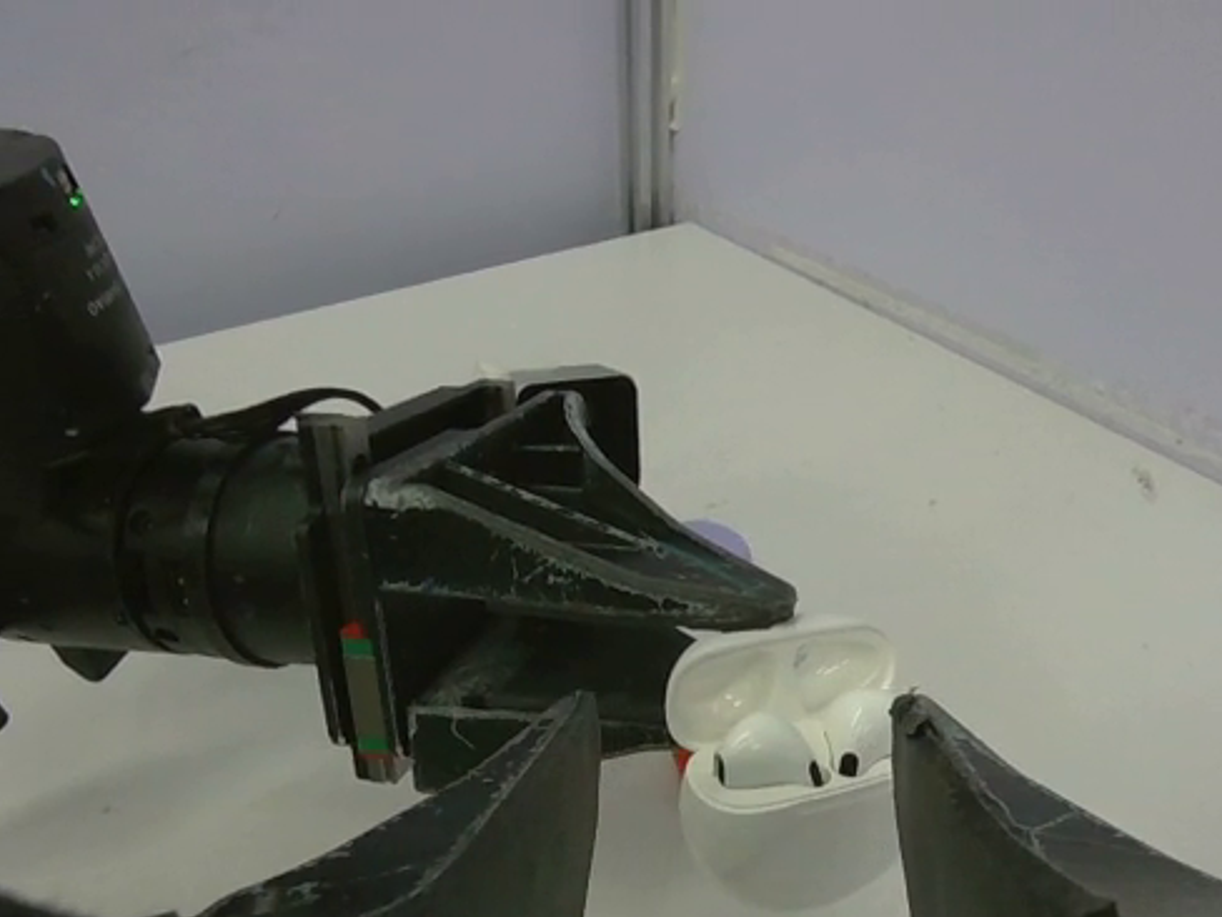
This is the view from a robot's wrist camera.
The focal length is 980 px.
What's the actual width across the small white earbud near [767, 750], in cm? I'd say 1.6 cm.
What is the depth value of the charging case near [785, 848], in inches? Maybe 6.6 in.
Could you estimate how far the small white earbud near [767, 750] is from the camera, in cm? 16.6 cm, roughly.
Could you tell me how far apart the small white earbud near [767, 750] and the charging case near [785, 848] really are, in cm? Looks like 1.7 cm.
